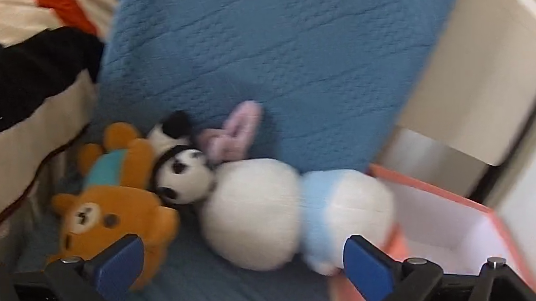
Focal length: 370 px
Q: gripper aperture needed for the panda @ (x=184, y=177)?
a) 2.3 in
b) 1.4 in
c) 0.5 in
d) 0.9 in
A: a) 2.3 in
Q: depth from camera for the pink box
a) 23.7 in
b) 12.0 in
A: a) 23.7 in
Q: What is the depth value of the panda @ (x=184, y=177)?
a) 15.6 in
b) 23.7 in
c) 10.2 in
A: a) 15.6 in
